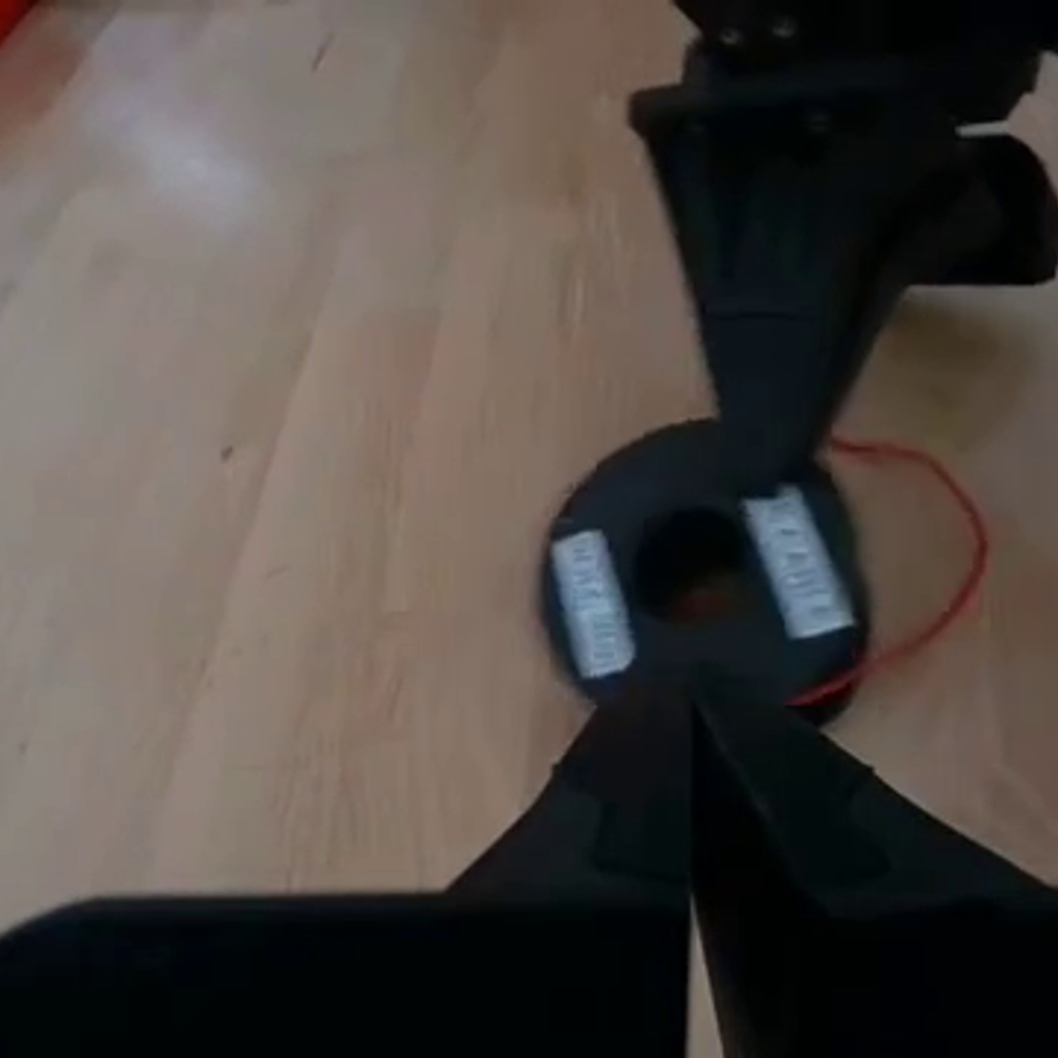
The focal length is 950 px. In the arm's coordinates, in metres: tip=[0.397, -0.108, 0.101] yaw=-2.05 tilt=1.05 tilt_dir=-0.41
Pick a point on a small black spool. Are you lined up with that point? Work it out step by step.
Small black spool: pixel (703, 574)
Where the gripper would land if lowered straight down: (713, 966)
Offset right in the image ≈ 0.003 m
Offset up in the image ≈ 0.073 m
Image right, in the arm's axes = (cos(yaw), sin(yaw)) = (cos(-2.05), sin(-2.05)) = (-0.461, -0.887)
Image up, in the arm's axes = (-sin(yaw), cos(yaw)) = (0.887, -0.461)
Move = offset right × image right + offset up × image up = 0.003 × (-0.461, -0.887) + 0.073 × (0.887, -0.461) = (0.063, -0.036) m
New position = tip + move = (0.397, -0.108) + (0.063, -0.036) = (0.460, -0.144) m
Length of the move = √(0.063² + (-0.036)²) = 0.073 m
Lined up (within 0.02 m)? 0.073 ≥ 0.02, so no
